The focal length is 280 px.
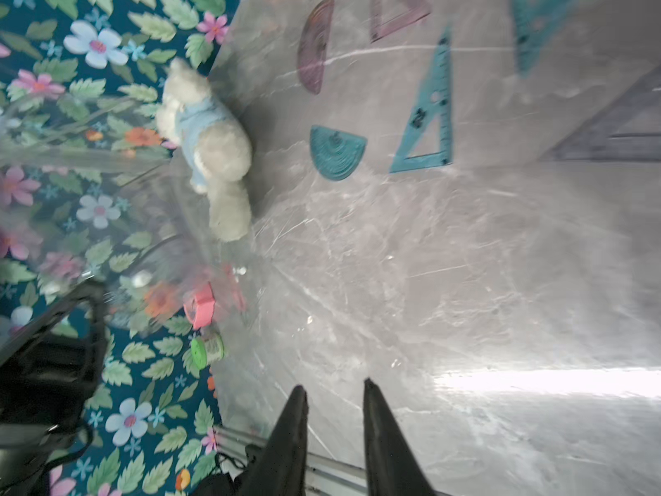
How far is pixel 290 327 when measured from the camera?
1.521ft

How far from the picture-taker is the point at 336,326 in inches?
14.99

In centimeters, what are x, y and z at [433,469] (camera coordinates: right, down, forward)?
(10.8, 21.7, 29.8)

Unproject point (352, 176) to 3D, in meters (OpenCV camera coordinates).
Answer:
(0.027, -0.081, 0.333)

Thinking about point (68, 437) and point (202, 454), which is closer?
point (68, 437)

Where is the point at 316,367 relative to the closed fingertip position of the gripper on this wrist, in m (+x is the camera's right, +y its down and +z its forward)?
(-0.020, 0.119, 0.326)

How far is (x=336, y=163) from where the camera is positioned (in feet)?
1.140

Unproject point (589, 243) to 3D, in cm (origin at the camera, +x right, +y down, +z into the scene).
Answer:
(17.7, -0.3, 19.2)

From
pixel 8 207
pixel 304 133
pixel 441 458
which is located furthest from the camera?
pixel 8 207

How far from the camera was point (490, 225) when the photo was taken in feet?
0.767

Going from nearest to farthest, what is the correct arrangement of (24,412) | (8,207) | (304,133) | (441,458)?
1. (24,412)
2. (441,458)
3. (304,133)
4. (8,207)

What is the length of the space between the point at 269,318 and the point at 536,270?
410mm

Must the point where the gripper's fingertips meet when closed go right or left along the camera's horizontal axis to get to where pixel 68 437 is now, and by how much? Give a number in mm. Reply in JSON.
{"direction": "left", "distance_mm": 196}

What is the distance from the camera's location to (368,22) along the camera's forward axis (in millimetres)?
294

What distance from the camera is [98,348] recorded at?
227 millimetres

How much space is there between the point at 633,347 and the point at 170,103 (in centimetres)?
61.9

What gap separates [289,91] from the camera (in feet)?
1.309

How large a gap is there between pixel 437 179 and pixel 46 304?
86.4cm

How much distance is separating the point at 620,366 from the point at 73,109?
0.942 metres

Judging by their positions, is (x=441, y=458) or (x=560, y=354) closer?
(x=560, y=354)

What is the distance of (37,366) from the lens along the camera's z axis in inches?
8.15

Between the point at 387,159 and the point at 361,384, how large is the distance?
0.848ft

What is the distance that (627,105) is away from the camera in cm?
17.2

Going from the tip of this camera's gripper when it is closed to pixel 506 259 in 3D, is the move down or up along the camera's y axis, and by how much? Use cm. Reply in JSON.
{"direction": "up", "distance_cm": 4.0}

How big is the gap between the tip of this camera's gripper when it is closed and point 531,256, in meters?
0.200

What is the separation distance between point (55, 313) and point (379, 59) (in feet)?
1.183

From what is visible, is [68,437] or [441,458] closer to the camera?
[68,437]
